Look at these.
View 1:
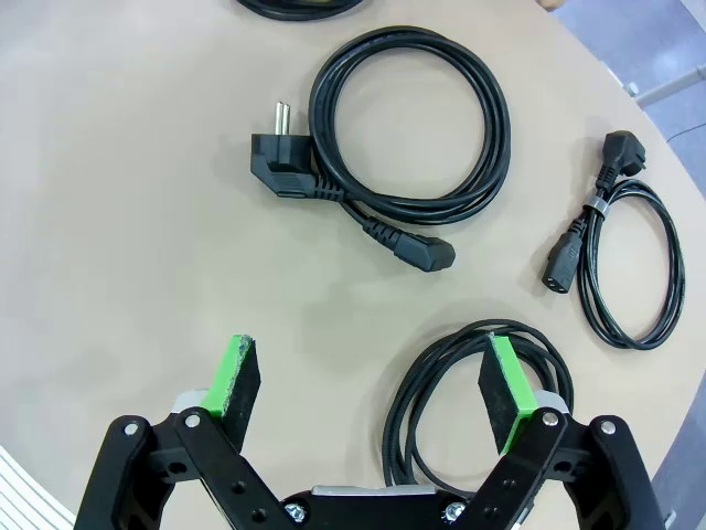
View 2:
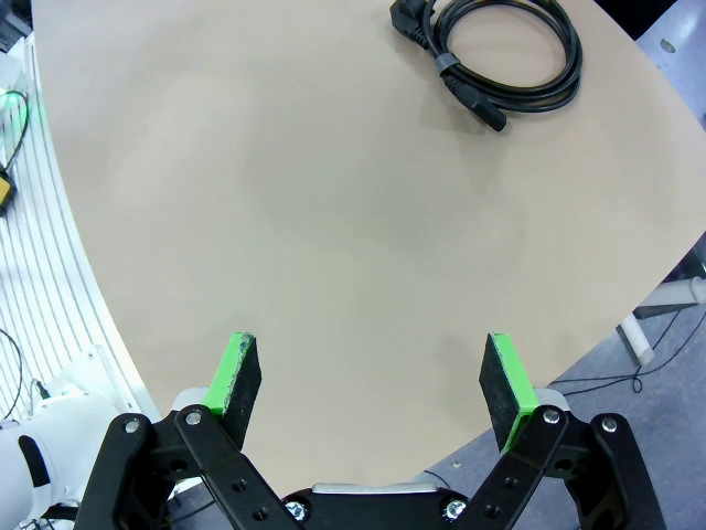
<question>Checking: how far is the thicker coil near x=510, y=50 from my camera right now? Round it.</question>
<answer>about 31 centimeters</answer>
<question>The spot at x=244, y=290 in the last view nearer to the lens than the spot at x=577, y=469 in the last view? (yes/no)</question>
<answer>no</answer>
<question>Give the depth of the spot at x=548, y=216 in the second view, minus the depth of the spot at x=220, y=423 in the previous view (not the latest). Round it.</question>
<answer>20 centimeters</answer>
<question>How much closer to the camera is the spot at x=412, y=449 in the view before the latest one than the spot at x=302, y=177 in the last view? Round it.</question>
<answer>7 centimeters</answer>
